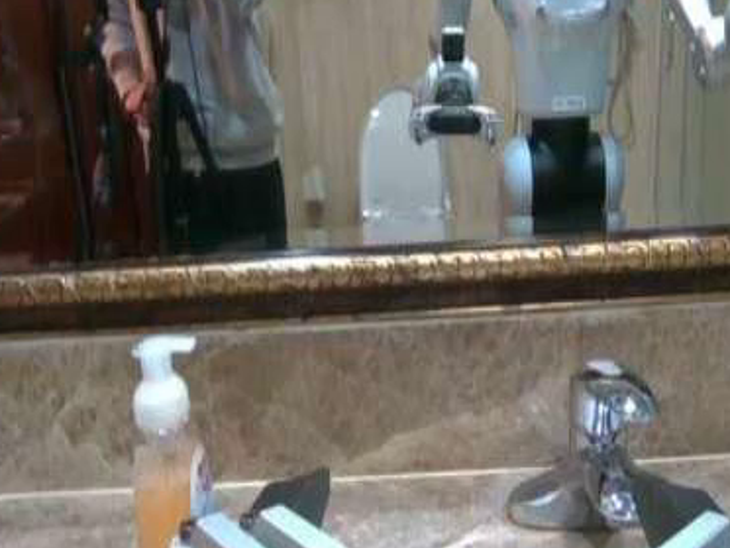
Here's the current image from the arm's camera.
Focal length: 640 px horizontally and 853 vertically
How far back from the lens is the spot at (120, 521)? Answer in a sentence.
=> The range from the camera to the spot at (120, 521) is 51.9 cm.
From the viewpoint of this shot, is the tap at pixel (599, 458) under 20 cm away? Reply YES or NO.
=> NO
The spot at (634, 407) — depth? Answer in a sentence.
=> Looking through the camera, the spot at (634, 407) is about 38.4 cm away.
